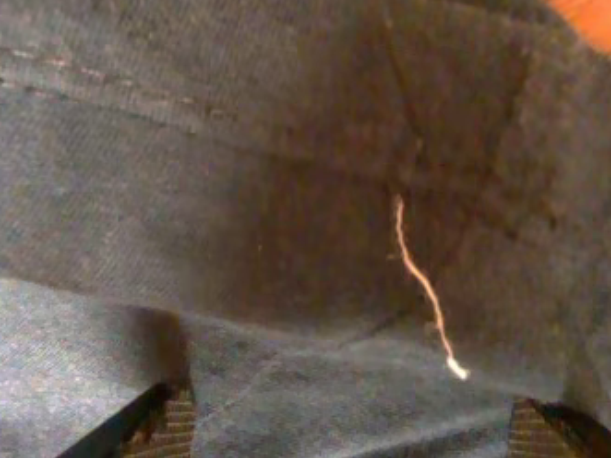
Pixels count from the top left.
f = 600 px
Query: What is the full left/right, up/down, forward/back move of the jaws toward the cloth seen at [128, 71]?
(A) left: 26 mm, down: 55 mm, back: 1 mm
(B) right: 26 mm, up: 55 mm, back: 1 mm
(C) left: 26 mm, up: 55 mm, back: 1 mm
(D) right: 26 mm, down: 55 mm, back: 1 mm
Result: C
